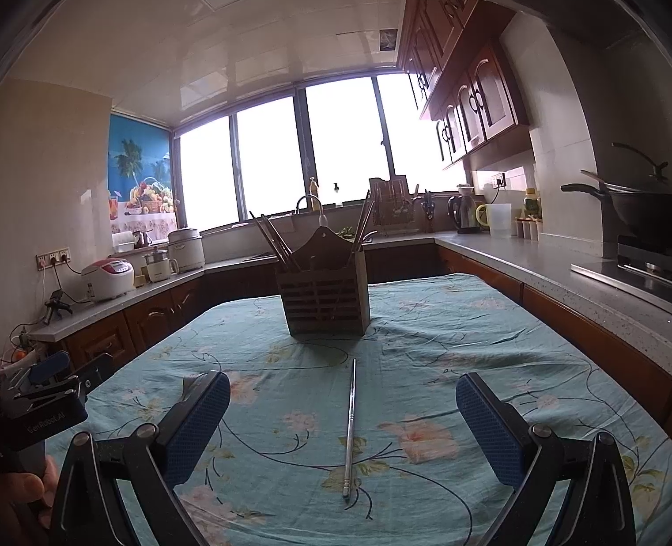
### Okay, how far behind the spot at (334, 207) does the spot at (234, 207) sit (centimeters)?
29

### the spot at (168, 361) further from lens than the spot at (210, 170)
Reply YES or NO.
NO

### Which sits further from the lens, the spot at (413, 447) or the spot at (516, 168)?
spot at (516, 168)

